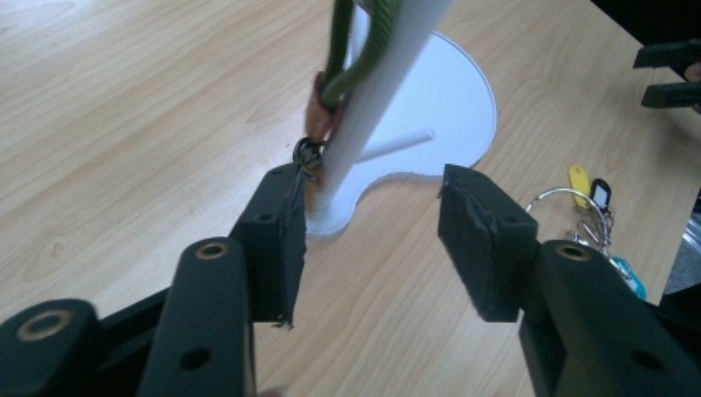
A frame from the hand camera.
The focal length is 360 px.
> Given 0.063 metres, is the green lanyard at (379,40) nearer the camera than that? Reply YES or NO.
NO
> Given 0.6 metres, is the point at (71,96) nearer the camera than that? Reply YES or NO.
YES
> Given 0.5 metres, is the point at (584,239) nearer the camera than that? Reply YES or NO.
YES
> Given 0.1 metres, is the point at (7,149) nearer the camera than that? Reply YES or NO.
NO
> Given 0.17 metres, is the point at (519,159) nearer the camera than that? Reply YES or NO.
NO
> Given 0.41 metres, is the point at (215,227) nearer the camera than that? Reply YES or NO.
YES
